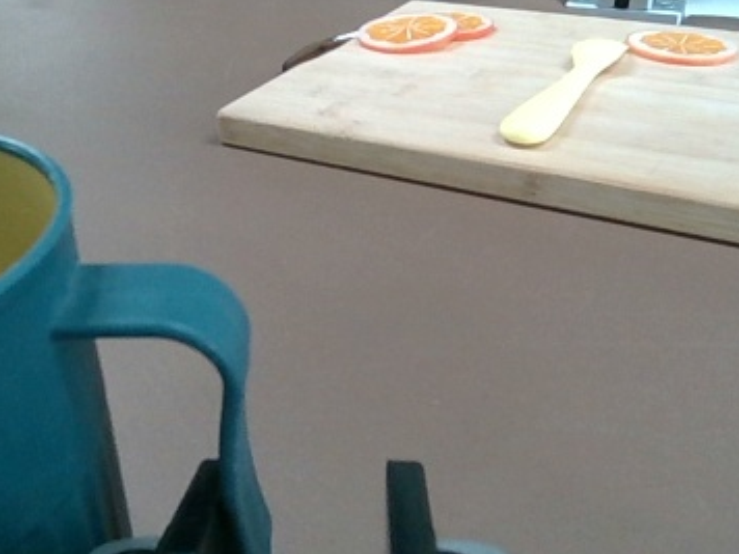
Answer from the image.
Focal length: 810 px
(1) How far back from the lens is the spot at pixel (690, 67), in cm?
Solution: approximately 42 centimetres
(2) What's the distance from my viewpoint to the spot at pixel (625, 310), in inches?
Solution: approximately 10 inches
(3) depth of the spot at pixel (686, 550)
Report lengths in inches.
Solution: approximately 7 inches
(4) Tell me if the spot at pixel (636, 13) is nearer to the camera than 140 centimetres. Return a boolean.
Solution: true
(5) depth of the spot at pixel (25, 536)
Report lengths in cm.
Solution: approximately 11 centimetres
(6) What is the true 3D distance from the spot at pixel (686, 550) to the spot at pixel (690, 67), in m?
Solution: approximately 0.31 metres
